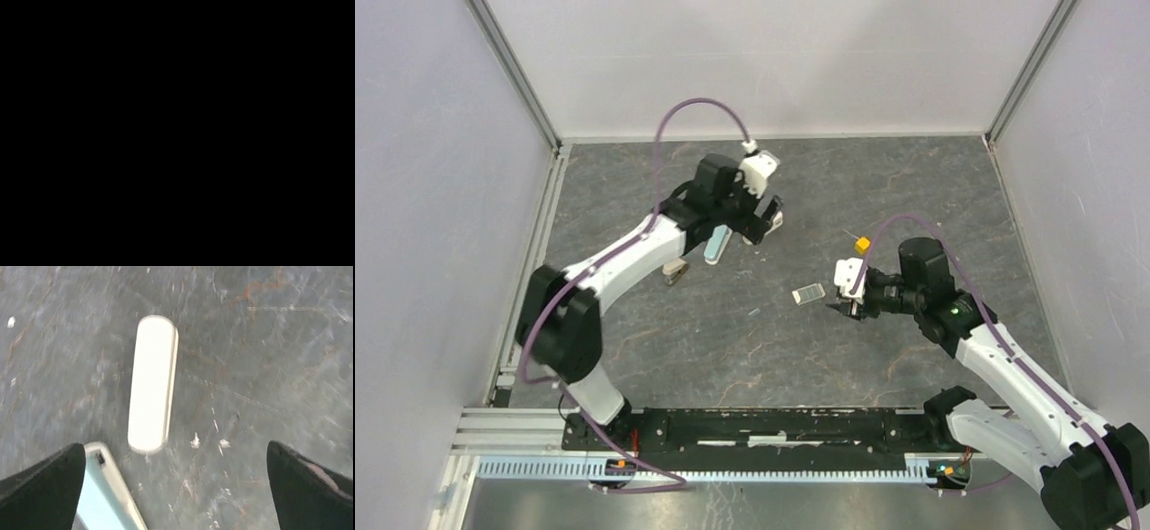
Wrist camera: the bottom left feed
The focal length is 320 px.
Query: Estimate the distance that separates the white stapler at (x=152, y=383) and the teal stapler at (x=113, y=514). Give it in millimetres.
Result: 104 millimetres.
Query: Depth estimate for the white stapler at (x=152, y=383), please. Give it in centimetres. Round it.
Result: 24 centimetres.
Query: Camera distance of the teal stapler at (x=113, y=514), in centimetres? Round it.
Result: 24 centimetres.
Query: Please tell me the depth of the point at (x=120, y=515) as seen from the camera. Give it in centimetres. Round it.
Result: 24 centimetres.
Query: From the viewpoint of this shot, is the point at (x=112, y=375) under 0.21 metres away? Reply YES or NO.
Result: NO.
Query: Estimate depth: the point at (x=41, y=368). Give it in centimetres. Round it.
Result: 29 centimetres.
